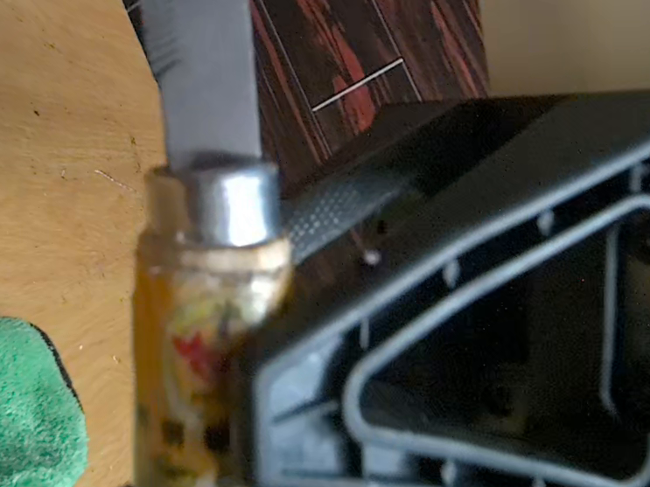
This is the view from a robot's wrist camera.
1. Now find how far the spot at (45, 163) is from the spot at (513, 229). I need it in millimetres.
398mm
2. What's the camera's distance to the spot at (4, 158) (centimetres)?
36.5cm
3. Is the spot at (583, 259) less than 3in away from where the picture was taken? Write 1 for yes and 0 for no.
0
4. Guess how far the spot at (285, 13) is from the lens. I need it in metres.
0.669m
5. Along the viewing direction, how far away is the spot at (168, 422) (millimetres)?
70mm
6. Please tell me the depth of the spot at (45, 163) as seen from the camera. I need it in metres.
0.407m
